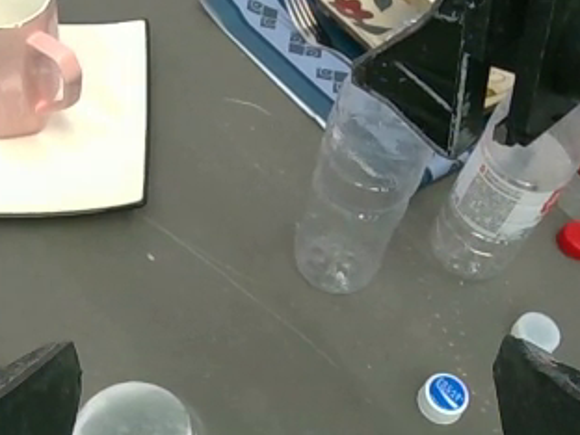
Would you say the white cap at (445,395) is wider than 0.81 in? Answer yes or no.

yes

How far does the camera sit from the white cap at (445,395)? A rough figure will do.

18 in

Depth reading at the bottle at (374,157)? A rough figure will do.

16 in

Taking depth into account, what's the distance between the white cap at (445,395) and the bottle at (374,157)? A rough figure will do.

6 in

